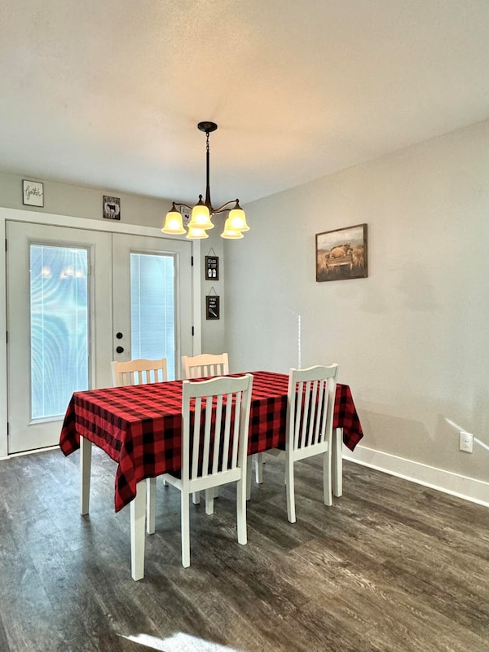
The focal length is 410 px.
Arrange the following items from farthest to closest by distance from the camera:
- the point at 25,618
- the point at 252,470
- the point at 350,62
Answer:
1. the point at 252,470
2. the point at 350,62
3. the point at 25,618

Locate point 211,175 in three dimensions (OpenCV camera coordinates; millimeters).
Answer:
(-297, -1351, 3686)

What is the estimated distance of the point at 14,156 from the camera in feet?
10.4

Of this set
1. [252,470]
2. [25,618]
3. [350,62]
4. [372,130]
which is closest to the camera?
[25,618]

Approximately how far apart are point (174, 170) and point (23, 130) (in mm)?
1185

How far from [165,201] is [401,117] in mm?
2633

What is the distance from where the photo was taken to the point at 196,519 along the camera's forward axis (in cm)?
249

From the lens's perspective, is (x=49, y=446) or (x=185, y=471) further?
(x=49, y=446)

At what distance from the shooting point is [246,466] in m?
2.41

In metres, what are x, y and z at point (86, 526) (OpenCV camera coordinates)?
(-0.91, 1.15, 2.39)

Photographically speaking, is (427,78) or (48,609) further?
(427,78)

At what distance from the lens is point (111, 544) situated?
2.20 metres

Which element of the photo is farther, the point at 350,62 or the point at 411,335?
the point at 411,335

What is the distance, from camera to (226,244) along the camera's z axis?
4.96 meters

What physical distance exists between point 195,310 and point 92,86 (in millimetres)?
2746

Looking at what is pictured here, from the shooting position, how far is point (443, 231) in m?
2.87

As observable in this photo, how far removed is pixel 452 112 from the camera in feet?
8.34

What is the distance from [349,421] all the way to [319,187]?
2.16 m

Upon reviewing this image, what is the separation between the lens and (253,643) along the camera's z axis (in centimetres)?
154

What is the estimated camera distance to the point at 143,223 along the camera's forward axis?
14.2 ft

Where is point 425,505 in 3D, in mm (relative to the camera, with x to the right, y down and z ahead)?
(1165, 1155, 2664)

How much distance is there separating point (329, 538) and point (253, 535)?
1.37ft

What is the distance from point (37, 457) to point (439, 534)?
3.14m
